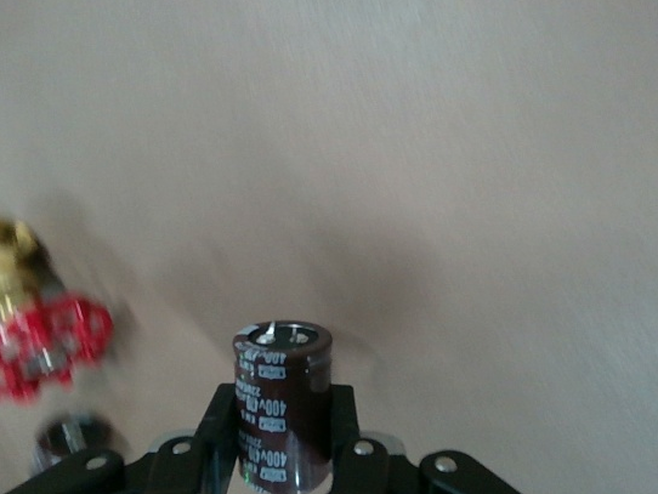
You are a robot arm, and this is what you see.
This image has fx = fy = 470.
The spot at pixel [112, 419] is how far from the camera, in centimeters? 21.1 cm.
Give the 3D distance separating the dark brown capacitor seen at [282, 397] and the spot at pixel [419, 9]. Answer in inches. 5.0 in.
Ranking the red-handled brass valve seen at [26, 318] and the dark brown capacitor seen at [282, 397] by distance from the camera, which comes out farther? The red-handled brass valve.
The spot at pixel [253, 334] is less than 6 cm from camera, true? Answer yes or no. No.
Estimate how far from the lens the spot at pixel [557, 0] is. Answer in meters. 0.141 m.
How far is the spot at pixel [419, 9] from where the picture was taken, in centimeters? 15.0 cm.
